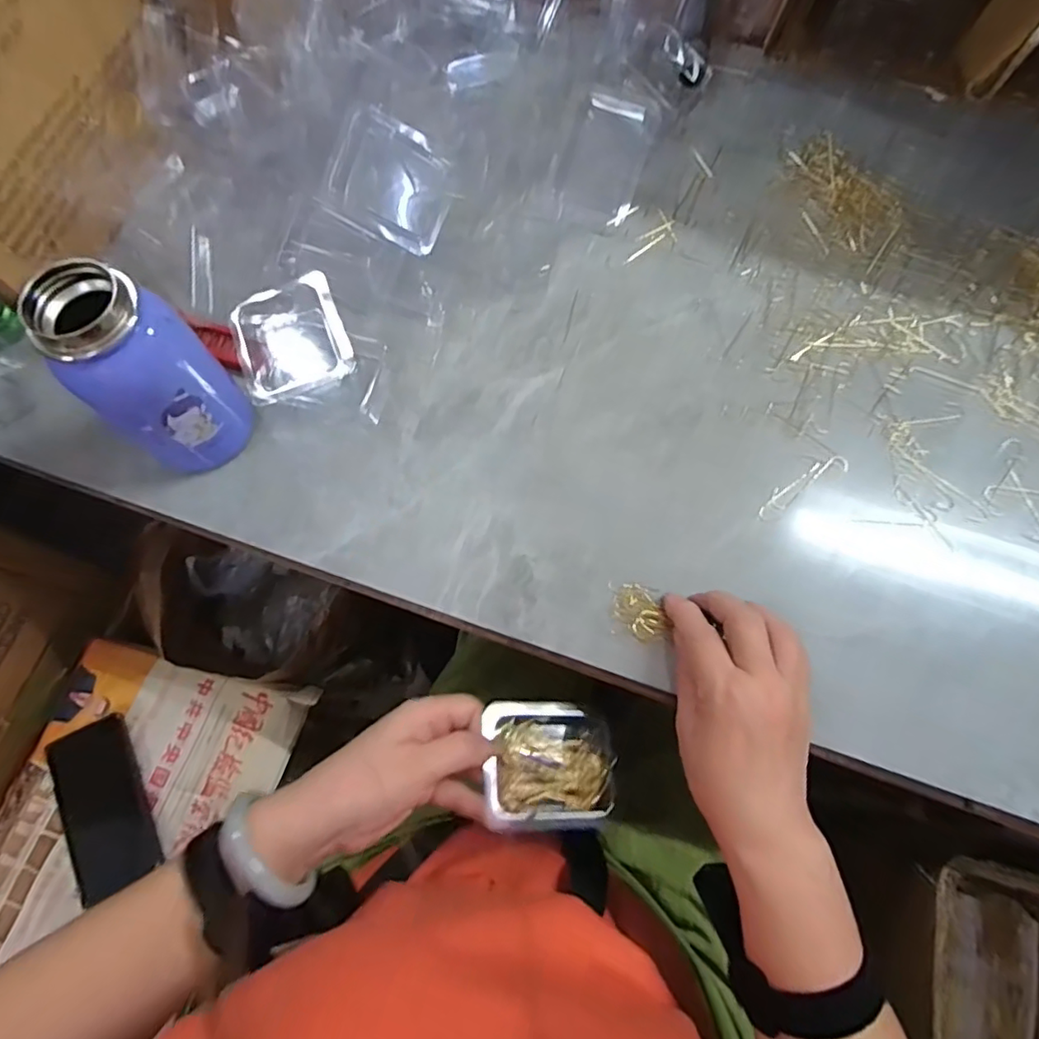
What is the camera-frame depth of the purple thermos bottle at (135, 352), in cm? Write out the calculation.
Opposite edges: (29, 280), (244, 448)
Actual size across the line of sight ≈ 17.4 cm
Size in pixels = √((244 - 29)² + (448 - 280)²) = 273 px
Focal length ≈ 600 px
Depth = focal length · actual size / size in pixels = 600 · 17.4 / 273 = 38.2 cm
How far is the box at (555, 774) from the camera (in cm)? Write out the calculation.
Opposite edges: (483, 765), (614, 764)
Actual size across the line of sight ≈ 8.5 cm
Size in pixels = √((614 - 483)² + (765 - 764)²) = 131 px
Depth = focal length · actual size / size in pixels = 600 · 8.5 / 131 = 38.9 cm
